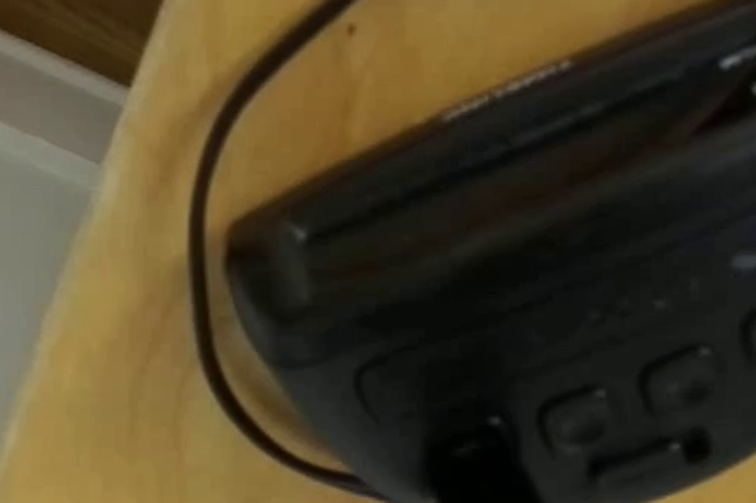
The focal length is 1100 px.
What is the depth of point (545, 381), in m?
0.165
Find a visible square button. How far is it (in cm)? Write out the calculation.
Position in the image: (682, 380)
Edge pixels: (644, 394), (718, 369)
Size in pixels = √((718 - 644)² + (394 - 369)²) = 78 px
True size ≈ 1.1 cm
Depth = focal length · true size / size in pixels = 1100 · 1.1 / 78 = 15.5 cm
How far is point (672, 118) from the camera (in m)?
0.157
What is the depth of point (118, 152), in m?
0.186
